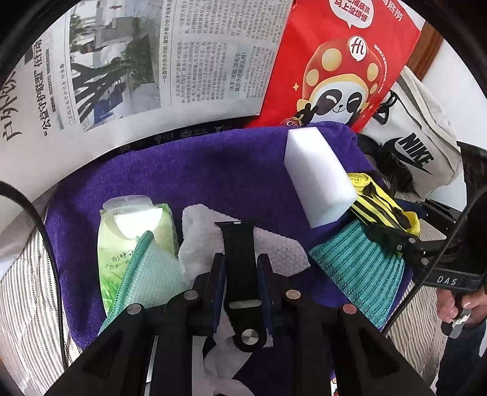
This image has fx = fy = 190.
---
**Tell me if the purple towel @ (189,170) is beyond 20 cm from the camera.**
No

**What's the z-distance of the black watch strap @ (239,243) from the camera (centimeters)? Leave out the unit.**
12.9

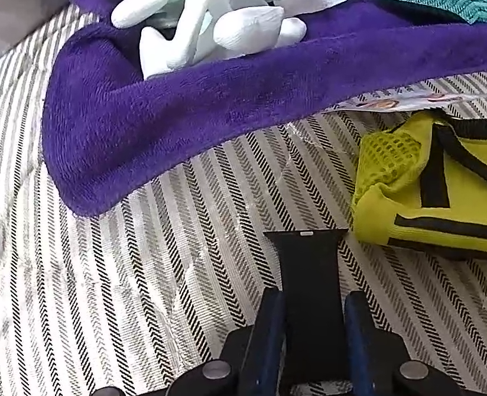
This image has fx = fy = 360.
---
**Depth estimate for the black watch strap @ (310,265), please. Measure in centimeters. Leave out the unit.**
12.9

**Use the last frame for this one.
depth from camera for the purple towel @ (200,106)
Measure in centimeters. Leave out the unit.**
14.9

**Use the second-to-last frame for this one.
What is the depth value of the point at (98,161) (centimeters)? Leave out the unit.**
10.8

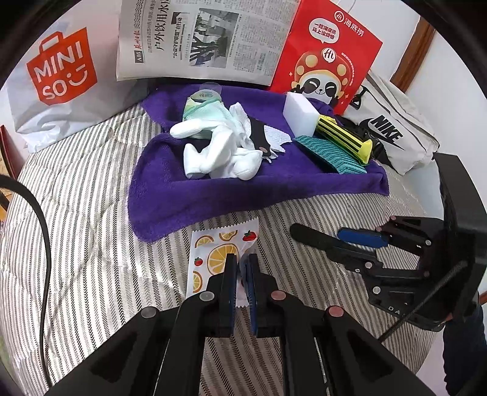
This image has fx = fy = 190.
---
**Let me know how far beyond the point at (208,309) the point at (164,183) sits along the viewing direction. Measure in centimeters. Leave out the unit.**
5.6

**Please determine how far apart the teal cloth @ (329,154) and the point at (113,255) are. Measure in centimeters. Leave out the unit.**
25.5

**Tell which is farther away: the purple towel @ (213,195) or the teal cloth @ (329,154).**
teal cloth

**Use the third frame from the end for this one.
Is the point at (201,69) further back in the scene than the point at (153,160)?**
No

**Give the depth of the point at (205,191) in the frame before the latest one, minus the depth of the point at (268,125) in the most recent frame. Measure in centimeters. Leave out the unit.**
-11.8

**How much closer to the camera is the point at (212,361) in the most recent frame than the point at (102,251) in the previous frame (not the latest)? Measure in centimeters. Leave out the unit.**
4.1

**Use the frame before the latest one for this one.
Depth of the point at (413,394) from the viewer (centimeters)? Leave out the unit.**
6.4

